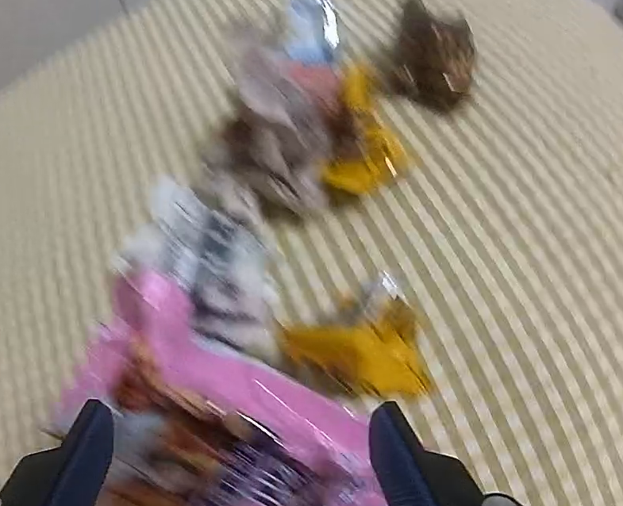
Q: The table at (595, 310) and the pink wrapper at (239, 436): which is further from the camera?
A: table
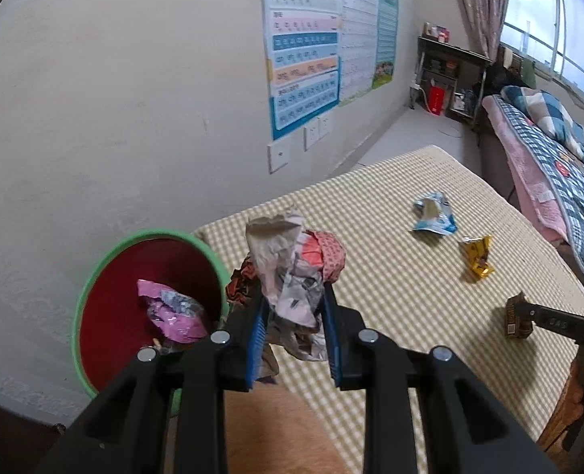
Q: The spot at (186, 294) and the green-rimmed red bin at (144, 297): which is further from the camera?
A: spot at (186, 294)
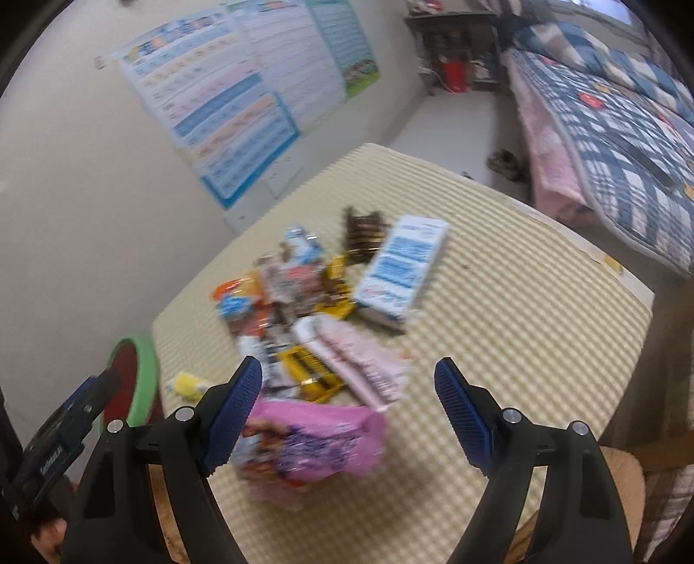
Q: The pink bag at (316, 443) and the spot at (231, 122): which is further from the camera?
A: spot at (231, 122)
